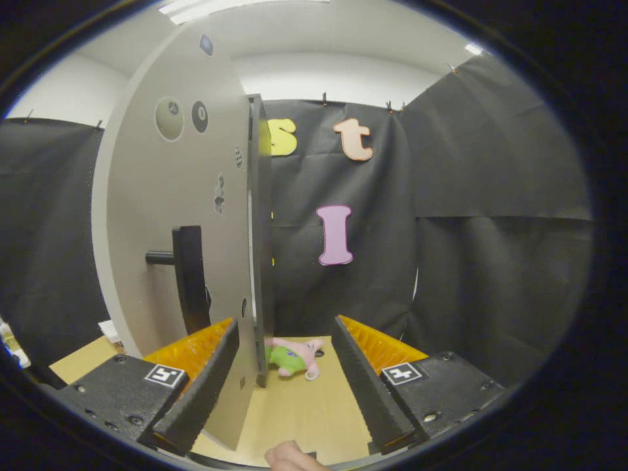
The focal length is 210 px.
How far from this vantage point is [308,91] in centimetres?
94.0

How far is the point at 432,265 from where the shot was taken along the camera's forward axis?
852mm

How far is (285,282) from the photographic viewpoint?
0.93m

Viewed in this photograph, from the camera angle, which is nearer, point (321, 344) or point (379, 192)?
point (321, 344)

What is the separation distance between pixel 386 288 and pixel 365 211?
0.42 m

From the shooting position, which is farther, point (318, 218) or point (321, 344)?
point (318, 218)

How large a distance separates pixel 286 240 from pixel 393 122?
0.92m

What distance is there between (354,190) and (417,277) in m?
0.56

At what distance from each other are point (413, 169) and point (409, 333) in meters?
0.94

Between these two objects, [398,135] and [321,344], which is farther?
[398,135]

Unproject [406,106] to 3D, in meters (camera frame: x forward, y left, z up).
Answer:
(0.871, -0.537, 0.786)

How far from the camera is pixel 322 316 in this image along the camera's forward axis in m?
0.96

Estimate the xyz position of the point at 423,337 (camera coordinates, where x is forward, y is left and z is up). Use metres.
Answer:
(0.821, -0.553, -0.543)

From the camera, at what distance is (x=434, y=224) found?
0.85 m

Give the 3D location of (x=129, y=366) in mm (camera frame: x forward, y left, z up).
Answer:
(49, 78, -67)

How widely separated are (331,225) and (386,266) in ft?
1.13

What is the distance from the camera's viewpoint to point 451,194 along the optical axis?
72.1 cm

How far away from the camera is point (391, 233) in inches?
37.78

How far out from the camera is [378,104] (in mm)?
968

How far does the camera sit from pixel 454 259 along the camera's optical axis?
0.73m

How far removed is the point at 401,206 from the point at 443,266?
1.213ft
